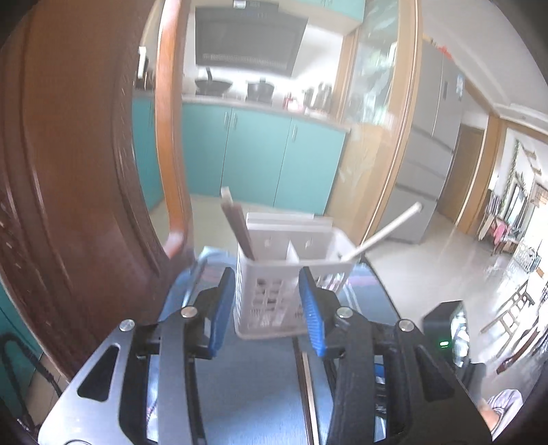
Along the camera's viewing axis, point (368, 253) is 1.449 m out.
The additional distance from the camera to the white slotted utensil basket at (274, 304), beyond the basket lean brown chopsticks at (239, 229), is 0.077 m.
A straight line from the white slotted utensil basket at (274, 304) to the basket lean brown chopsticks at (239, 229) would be 0.128 m long.
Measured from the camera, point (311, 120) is 1.370 m away.
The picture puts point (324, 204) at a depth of 1.708 m.
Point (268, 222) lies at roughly 0.270 m from the camera.
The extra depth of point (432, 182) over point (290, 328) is 1.145 m.
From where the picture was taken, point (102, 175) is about 0.134 m away.
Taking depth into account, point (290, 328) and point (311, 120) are 1.435 m apart.
